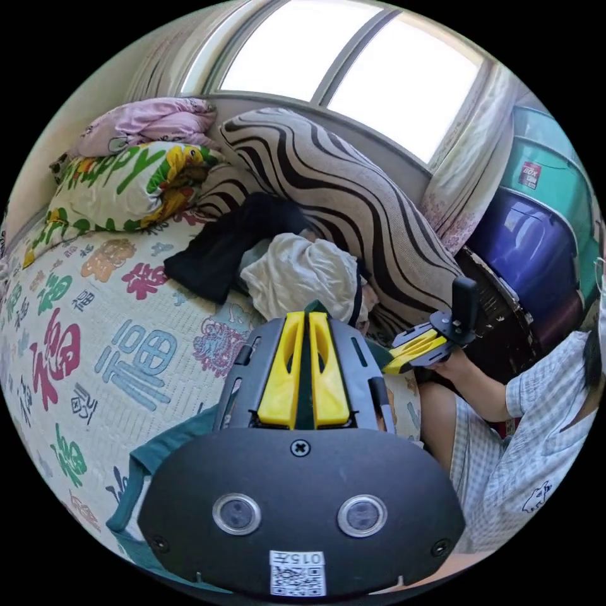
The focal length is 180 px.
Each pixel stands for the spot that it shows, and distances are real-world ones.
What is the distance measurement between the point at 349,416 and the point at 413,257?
1.217 feet

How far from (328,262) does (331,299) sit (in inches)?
2.53

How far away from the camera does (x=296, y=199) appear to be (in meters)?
0.372

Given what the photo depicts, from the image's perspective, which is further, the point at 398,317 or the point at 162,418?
the point at 398,317

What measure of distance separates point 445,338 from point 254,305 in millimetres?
322

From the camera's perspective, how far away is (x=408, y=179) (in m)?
0.566

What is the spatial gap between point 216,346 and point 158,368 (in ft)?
0.352

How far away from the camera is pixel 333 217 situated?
1.133ft

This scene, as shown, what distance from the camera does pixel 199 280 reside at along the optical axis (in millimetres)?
321

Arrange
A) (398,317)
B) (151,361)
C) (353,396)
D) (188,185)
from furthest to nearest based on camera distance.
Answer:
(188,185), (398,317), (151,361), (353,396)

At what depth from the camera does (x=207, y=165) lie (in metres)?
0.490

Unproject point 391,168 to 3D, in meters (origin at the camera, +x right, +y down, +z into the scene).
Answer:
(0.366, -0.593, 0.558)

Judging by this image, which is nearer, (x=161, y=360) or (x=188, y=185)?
(x=161, y=360)

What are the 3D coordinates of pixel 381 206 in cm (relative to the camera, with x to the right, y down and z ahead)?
(16.5, -22.0, 32.2)

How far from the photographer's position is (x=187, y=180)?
472 mm

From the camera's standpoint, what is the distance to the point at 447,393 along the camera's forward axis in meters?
0.338

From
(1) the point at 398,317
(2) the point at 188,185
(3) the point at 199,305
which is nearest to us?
(3) the point at 199,305

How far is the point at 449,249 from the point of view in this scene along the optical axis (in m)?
0.526

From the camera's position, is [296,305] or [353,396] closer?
[353,396]

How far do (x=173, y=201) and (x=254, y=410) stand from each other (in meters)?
0.702

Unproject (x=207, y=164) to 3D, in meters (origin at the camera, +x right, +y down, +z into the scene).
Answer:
(-0.378, -0.561, 0.487)

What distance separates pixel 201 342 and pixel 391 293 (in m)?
0.388

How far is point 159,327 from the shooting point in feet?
0.835
